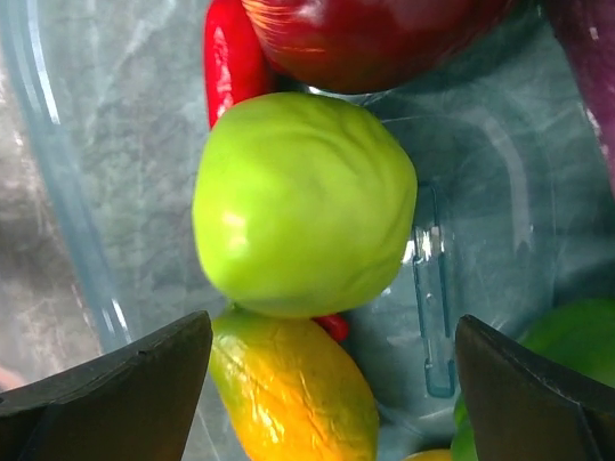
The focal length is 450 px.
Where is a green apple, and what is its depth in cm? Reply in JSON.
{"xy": [307, 186], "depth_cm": 12.5}
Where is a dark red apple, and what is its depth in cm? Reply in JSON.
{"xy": [353, 46], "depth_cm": 12.3}
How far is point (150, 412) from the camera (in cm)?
10.6
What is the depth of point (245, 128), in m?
0.130
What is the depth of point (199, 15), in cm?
20.4
